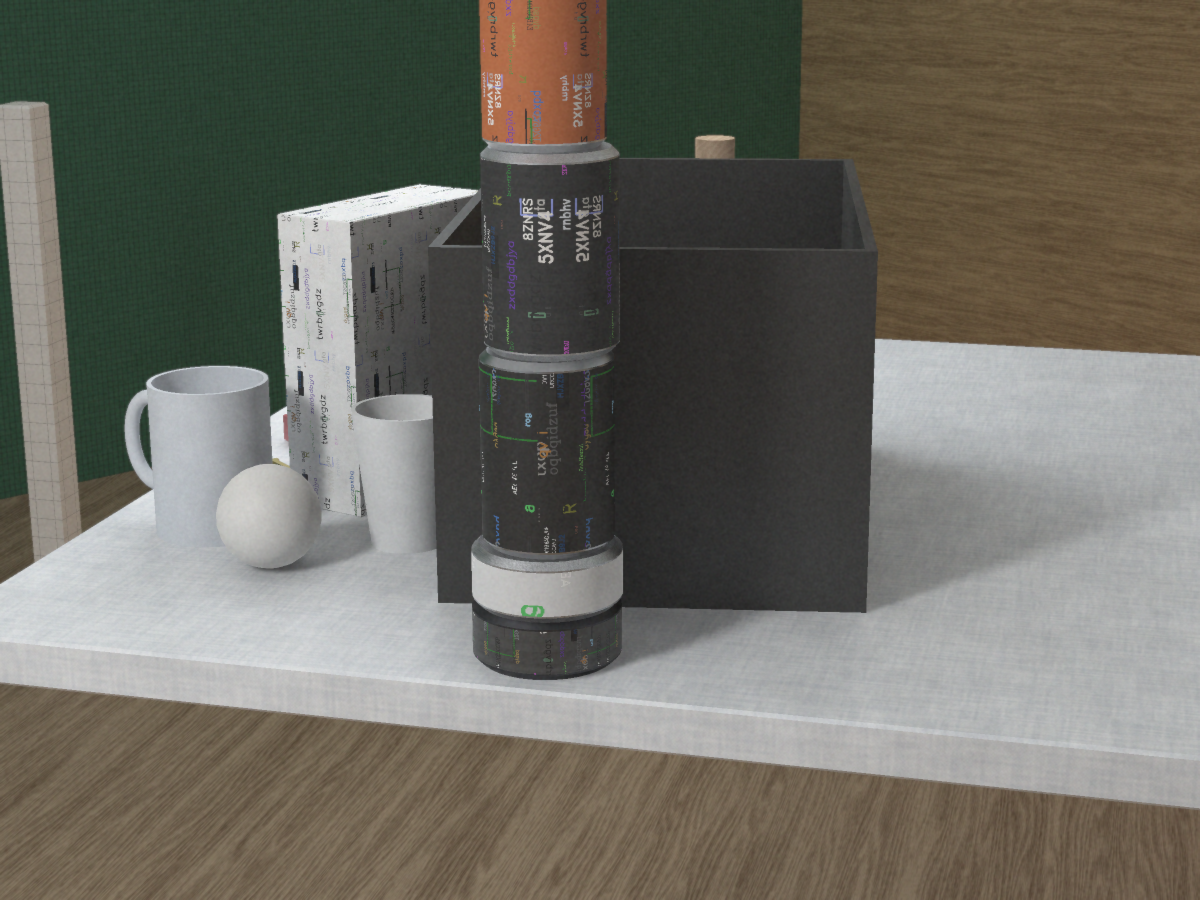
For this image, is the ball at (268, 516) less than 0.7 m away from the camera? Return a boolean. false
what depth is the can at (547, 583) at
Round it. about 1.1 m
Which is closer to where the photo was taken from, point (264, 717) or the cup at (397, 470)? the cup at (397, 470)
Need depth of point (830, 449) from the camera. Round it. about 1.2 m
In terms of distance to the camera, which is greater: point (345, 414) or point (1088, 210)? point (1088, 210)
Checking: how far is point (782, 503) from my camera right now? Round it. about 1.2 m
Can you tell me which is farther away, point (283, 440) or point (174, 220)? point (174, 220)
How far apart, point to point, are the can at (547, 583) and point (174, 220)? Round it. about 3.3 m
